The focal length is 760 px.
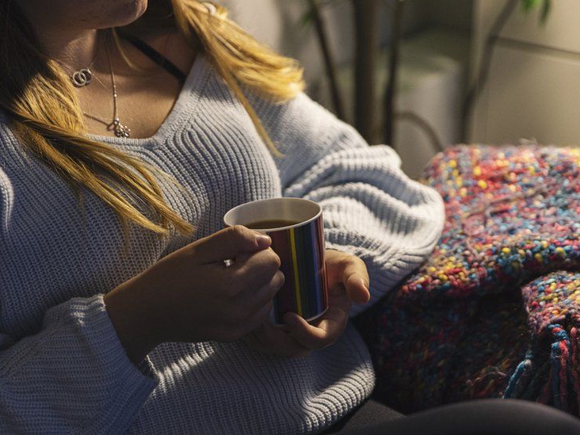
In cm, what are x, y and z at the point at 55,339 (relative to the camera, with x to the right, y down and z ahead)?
(-22, 11, 70)

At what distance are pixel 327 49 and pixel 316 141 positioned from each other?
2.23 ft

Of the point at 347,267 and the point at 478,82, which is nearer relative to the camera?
the point at 347,267

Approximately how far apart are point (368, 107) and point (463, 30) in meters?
0.63

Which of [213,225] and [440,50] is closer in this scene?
[213,225]

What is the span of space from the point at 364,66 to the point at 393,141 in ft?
0.84

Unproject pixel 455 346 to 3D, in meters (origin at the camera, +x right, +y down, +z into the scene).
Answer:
(0.18, 0.14, 0.83)

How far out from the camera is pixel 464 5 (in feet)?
6.90

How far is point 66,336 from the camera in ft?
2.29

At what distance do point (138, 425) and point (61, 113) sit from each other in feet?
1.07

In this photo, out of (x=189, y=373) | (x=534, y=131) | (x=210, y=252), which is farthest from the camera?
(x=534, y=131)

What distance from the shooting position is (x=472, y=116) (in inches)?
76.2

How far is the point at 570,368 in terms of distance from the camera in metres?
0.71

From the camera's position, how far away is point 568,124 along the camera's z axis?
1.74m

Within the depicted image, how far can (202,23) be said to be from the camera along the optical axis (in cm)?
96

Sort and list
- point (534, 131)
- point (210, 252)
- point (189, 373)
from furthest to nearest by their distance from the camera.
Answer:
point (534, 131) → point (189, 373) → point (210, 252)

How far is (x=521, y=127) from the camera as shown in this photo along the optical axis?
1839mm

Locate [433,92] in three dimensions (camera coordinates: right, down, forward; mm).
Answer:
(359, -313, 1893)

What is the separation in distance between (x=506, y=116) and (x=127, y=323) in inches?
54.4

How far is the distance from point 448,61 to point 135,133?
1295mm

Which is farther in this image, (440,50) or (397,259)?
(440,50)

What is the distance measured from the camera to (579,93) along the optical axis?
169cm

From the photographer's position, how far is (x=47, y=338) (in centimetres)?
70
